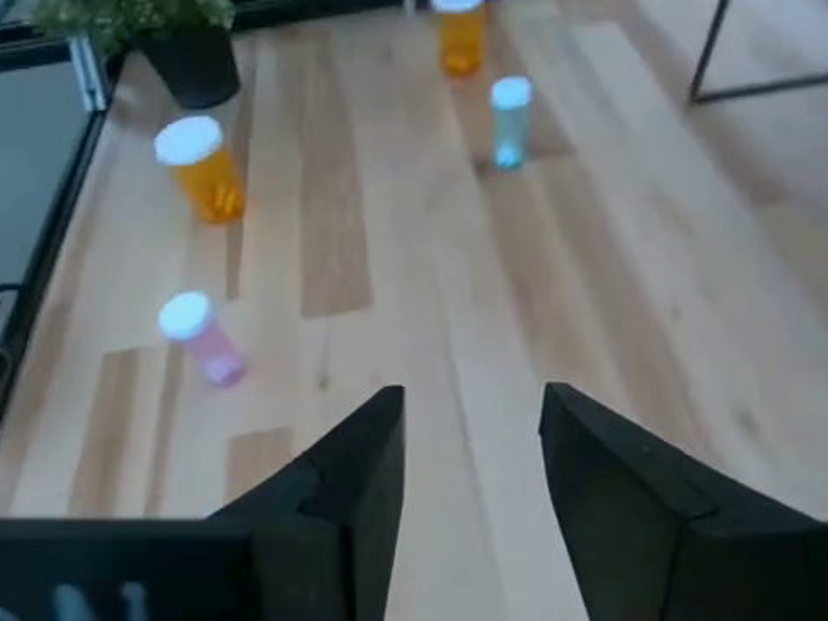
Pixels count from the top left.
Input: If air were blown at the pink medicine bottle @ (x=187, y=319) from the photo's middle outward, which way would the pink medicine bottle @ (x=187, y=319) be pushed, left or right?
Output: left
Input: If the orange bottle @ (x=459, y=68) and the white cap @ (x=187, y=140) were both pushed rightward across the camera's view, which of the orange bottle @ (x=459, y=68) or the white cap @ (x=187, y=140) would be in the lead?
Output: the orange bottle
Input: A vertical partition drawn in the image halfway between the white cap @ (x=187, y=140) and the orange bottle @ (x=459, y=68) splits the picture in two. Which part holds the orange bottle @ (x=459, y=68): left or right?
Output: right
